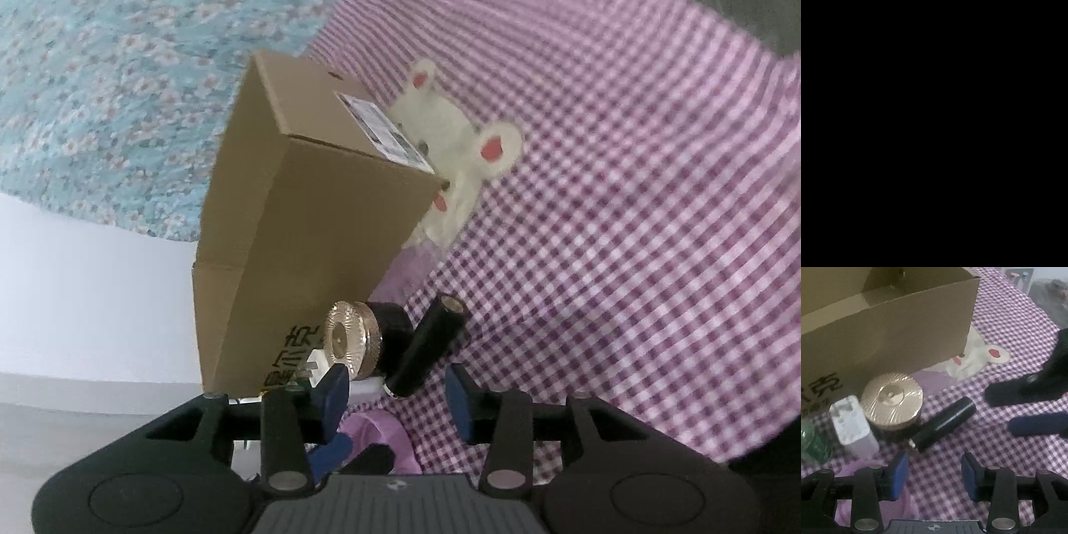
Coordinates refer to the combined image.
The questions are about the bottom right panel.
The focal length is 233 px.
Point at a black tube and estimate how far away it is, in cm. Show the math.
Location: (944, 423)
Opposite edges: (935, 415), (948, 434)
Span in the image = sqrt((948 - 935)**2 + (434 - 415)**2) = 23 px
True span ~ 2.1 cm
Distance = focal length * true span / span in the image = 233 * 2.1 / 23 = 21.3 cm
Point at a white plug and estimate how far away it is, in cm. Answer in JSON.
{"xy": [852, 428], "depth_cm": 17.4}
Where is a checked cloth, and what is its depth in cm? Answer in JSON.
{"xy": [986, 441], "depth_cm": 21.9}
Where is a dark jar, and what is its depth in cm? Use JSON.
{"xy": [892, 405], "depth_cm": 19.1}
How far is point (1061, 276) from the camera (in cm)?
129.7
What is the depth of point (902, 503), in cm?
18.1
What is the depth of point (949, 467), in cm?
20.5
